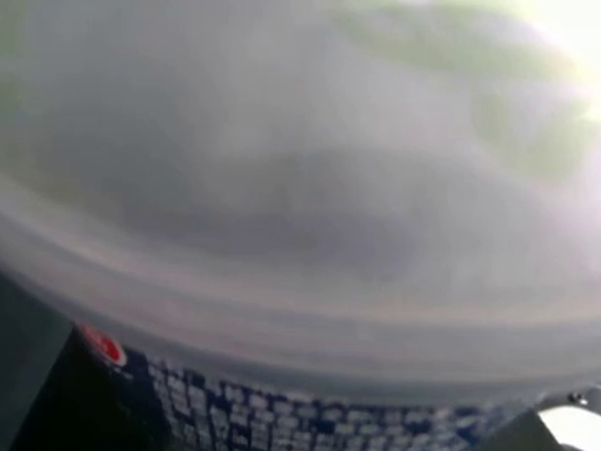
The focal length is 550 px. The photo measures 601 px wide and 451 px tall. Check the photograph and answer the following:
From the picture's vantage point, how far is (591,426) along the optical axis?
437 mm

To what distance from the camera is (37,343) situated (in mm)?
254

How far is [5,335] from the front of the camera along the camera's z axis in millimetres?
253

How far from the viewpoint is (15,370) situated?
0.245m

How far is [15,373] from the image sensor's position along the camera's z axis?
0.244 meters
